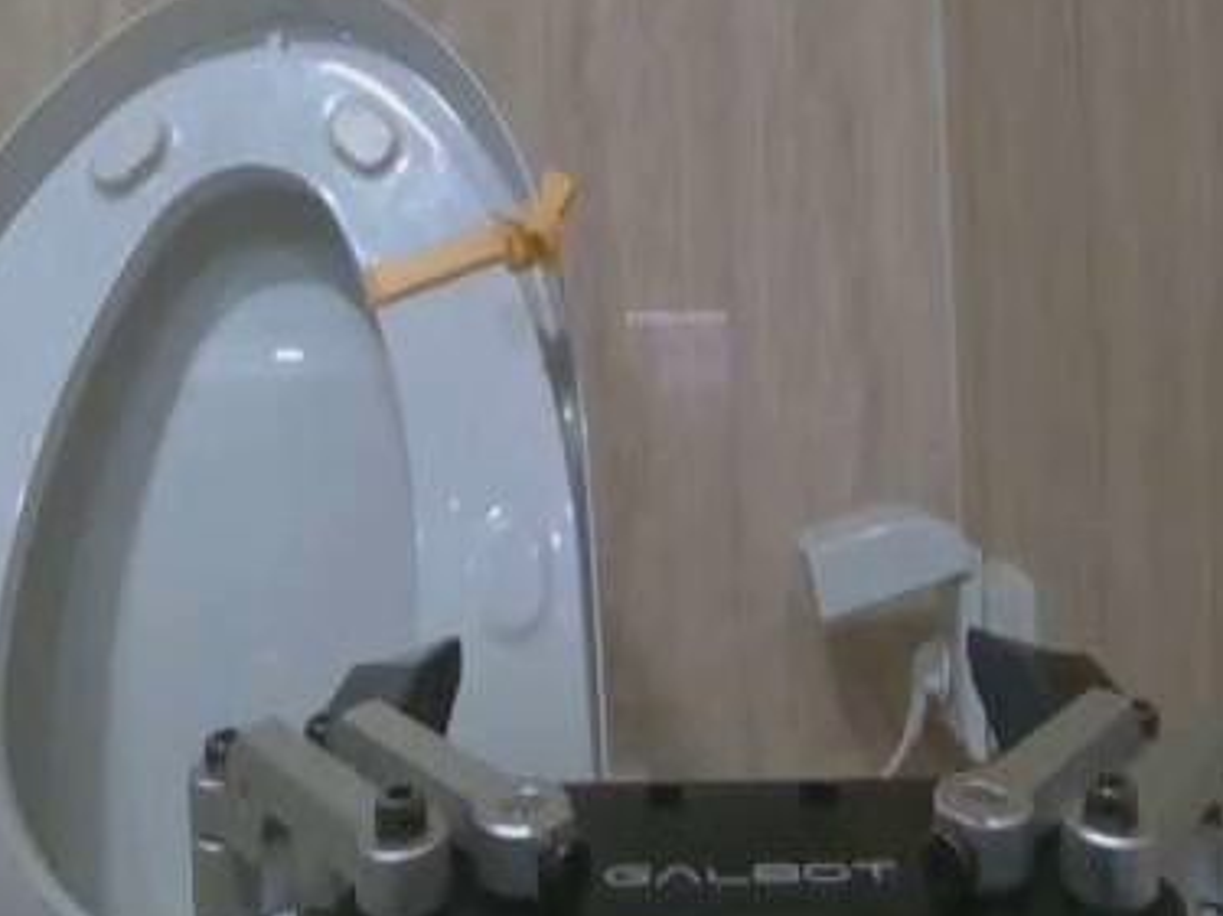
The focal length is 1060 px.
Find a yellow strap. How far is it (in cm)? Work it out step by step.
Position in the image: (520, 239)
Endpoints: (392, 302), (569, 211)
Size in pixels = sqrt((569 - 392)^2 + (302 - 211)^2) = 199 px
True size: about 10.2 cm
Depth = focal length * true size / size in pixels = 1060 * 10.2 / 199 = 54.3 cm
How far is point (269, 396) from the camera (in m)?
0.606
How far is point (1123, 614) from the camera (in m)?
0.592
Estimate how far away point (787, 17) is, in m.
0.890
